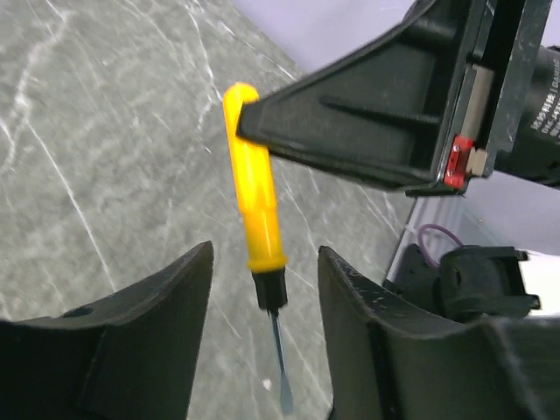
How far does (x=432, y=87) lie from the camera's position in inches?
5.54

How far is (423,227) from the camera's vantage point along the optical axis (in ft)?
1.75

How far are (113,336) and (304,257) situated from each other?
35.6cm

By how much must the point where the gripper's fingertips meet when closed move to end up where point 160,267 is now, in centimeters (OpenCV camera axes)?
(-10.7, 3.5, 17.8)

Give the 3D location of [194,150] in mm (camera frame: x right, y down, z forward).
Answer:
(-99, -73, 403)

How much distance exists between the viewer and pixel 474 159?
128 mm

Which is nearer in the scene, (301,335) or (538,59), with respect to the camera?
(538,59)

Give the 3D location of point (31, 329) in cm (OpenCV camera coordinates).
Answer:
(-3.1, 1.5, 4.2)

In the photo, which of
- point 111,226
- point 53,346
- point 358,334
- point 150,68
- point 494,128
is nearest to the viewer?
point 53,346

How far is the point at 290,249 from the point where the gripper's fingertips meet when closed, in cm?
25.8

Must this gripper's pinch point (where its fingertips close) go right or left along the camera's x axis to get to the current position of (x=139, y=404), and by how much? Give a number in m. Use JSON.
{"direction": "left", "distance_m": 0.026}

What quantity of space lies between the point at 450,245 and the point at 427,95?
1.555ft

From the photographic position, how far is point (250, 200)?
0.474 ft

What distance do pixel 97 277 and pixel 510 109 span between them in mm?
315

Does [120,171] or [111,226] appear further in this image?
[120,171]

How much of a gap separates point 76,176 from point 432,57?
31.9 cm

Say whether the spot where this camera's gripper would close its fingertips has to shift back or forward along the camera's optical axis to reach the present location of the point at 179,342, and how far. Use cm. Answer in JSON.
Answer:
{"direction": "back", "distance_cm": 4.9}

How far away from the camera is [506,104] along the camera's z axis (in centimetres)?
12.6

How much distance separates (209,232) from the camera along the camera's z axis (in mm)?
367

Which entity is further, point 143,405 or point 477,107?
point 477,107

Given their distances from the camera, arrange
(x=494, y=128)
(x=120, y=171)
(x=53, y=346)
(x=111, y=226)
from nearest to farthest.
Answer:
(x=53, y=346)
(x=494, y=128)
(x=111, y=226)
(x=120, y=171)

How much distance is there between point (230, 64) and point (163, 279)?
0.46 meters

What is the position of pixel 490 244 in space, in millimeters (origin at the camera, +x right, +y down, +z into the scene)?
(381, 58, 612)

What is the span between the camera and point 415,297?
0.40 metres

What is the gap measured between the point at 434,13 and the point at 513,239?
645 mm

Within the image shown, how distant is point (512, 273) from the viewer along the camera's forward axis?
33.1 cm

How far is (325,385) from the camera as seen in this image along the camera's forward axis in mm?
355
